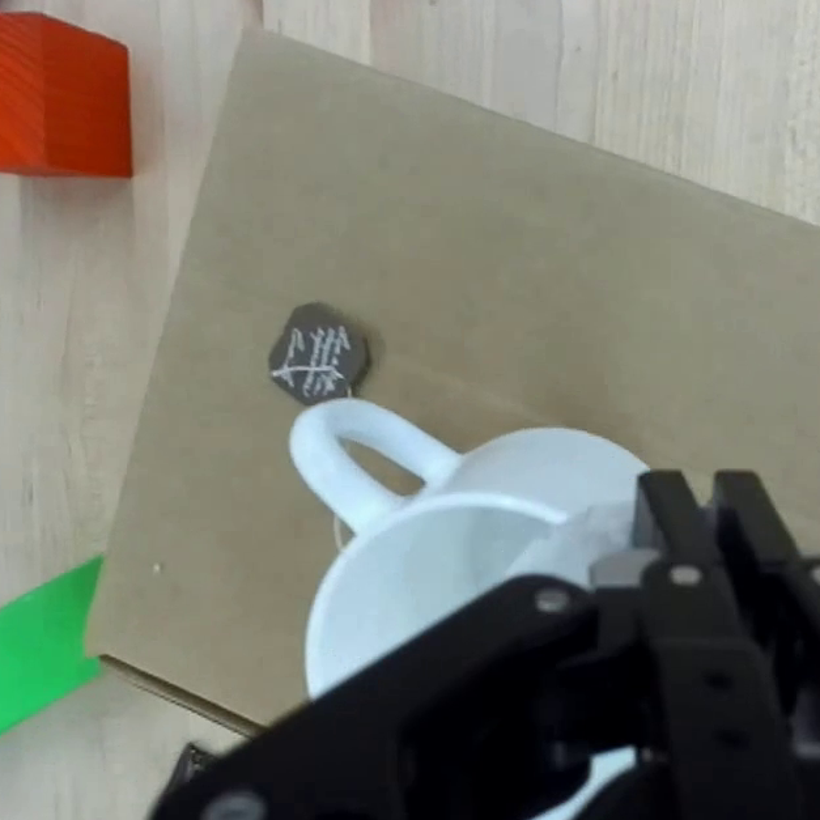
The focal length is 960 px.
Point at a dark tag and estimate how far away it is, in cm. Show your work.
Pixel: (318, 360)
Edges: (298, 399), (342, 319)
Size in the image = sqrt((342 - 298)^2 + (399 - 319)^2) = 91 px
Actual size: about 2.8 cm
Depth = focal length * actual size / size in the image = 960 * 2.8 / 91 = 29.5 cm
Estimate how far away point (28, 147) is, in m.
0.33
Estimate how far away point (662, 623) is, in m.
0.12
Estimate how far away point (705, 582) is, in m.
0.13
